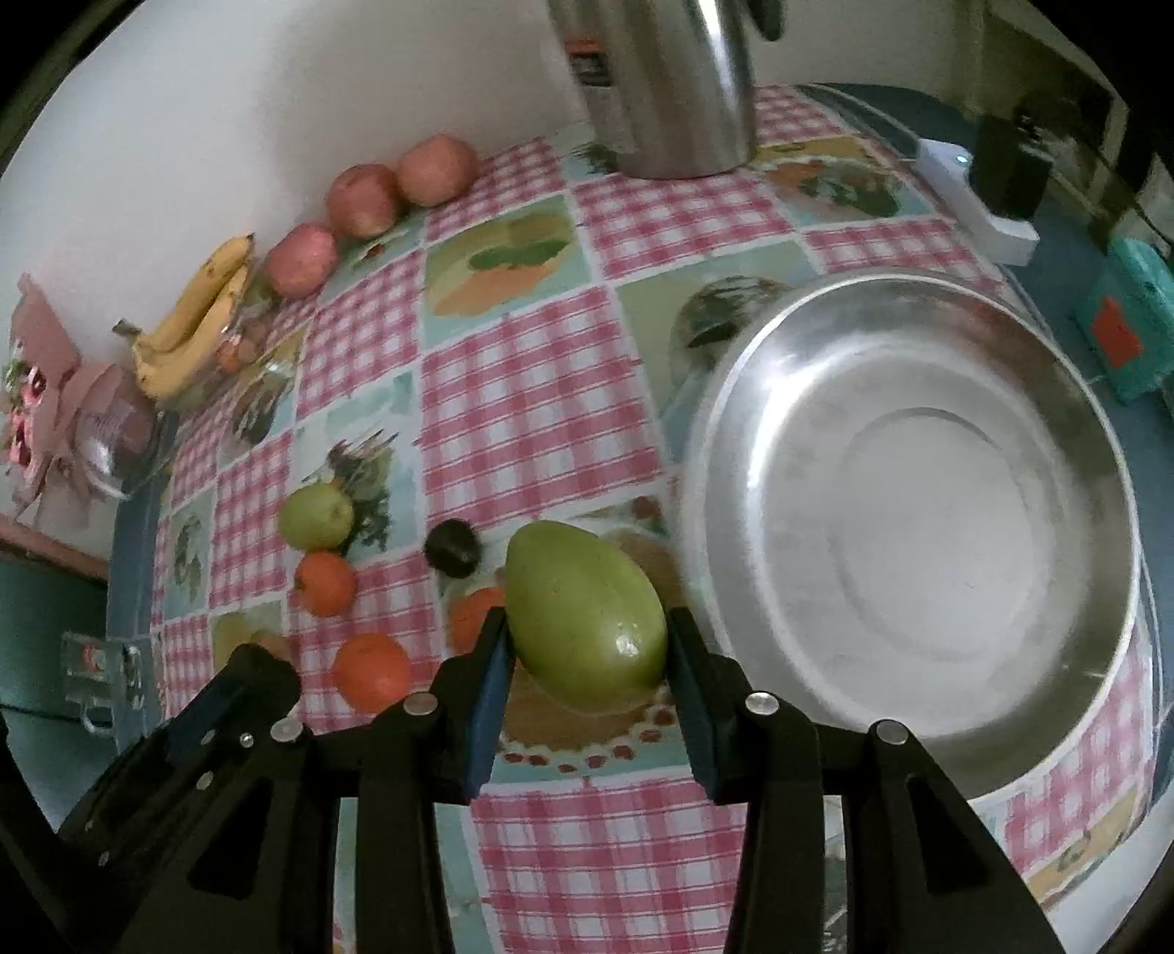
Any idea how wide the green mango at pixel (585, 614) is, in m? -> 0.037 m
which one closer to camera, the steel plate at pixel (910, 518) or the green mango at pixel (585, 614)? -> the green mango
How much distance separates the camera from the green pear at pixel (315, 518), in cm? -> 21.2 cm
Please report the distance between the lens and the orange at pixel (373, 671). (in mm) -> 176 mm
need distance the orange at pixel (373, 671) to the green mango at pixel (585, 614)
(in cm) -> 13.4 cm
